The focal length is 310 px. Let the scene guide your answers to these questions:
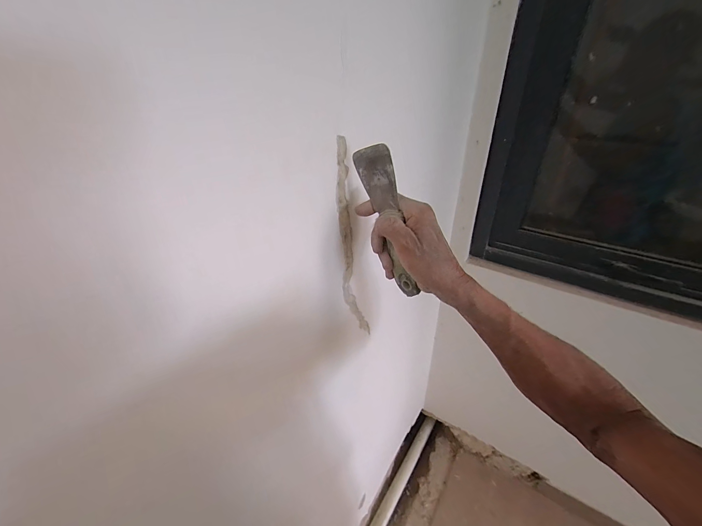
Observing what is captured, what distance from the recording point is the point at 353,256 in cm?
44.0

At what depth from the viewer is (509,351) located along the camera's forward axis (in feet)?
1.117

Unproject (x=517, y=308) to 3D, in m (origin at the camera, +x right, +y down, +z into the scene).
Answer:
(0.460, 0.125, 0.846)

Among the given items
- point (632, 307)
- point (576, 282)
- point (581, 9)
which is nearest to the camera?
point (581, 9)

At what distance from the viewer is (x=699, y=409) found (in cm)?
71.3

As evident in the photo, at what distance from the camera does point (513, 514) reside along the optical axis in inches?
43.14

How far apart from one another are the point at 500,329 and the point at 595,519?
1.243 m

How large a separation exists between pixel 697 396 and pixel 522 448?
0.543 meters

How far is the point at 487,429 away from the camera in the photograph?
1155 mm

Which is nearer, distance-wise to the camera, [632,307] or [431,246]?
[431,246]

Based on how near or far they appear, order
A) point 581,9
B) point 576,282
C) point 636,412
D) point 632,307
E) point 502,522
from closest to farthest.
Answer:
point 636,412 → point 581,9 → point 632,307 → point 576,282 → point 502,522

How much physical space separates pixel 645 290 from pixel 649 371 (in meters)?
0.213

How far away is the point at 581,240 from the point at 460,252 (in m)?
0.277

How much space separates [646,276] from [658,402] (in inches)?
13.46

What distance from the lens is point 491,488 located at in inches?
45.28

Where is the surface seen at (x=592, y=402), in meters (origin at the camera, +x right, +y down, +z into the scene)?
(0.238, 0.137, 0.303)

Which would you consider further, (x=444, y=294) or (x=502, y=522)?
(x=502, y=522)

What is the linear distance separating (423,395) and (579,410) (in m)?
0.992

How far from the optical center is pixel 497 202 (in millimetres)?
797

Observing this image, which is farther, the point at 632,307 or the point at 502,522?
the point at 502,522

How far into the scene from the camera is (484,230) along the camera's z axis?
84.6 centimetres

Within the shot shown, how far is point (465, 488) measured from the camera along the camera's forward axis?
115.8 centimetres

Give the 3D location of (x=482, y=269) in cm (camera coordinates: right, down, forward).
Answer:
(37.0, 2.0, 86.3)
